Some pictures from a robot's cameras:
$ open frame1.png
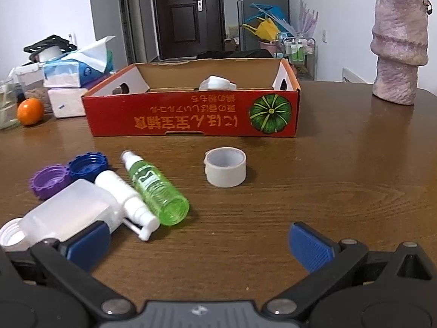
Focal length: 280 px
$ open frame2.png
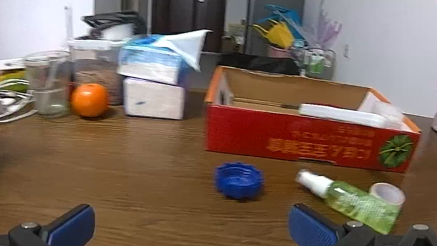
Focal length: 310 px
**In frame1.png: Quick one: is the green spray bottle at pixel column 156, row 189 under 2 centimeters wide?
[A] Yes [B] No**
[B]

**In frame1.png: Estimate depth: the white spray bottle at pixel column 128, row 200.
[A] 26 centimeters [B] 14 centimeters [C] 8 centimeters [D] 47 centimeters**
[A]

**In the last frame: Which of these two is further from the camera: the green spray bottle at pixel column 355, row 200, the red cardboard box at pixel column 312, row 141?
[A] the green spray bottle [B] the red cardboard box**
[B]

